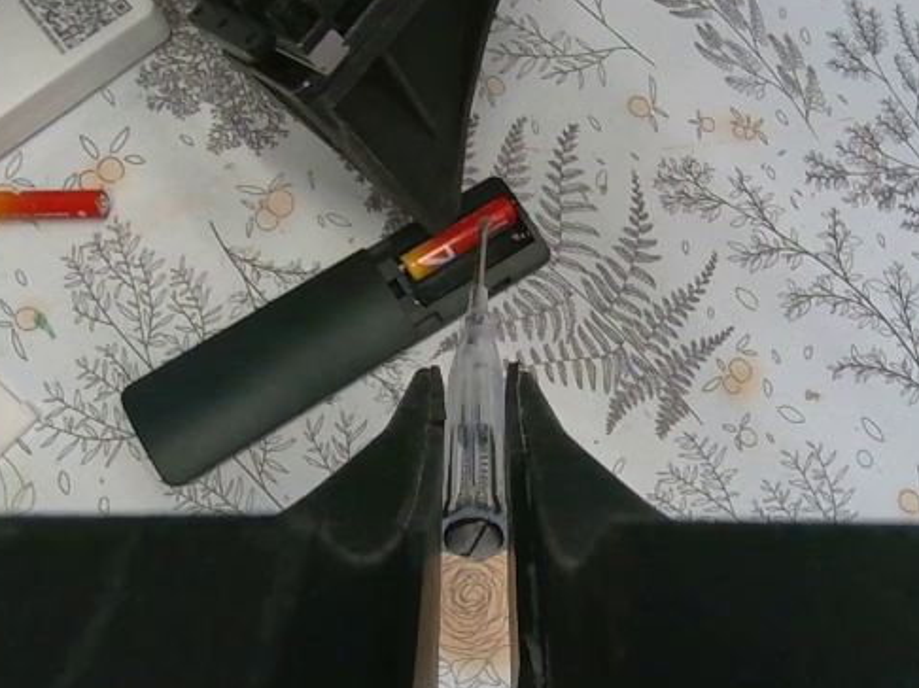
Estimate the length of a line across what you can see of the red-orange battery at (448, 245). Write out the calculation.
Actual size ≈ 4.5 cm
Edge pixels: (406, 272), (515, 204)
Size in pixels = √((515 − 406)² + (272 − 204)²) = 128 px
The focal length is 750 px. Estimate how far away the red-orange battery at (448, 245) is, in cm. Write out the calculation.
Distance from the camera = focal length × actual size / size in pixels = 750 × 4.5 / 128 = 26.4 cm
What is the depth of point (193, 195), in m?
0.264
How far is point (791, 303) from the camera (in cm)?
27.8
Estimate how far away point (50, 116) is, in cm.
25.9
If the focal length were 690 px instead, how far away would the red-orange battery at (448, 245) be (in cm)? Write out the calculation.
Distance from the camera = focal length × actual size / size in pixels = 690 × 4.5 / 128 = 24.3 cm
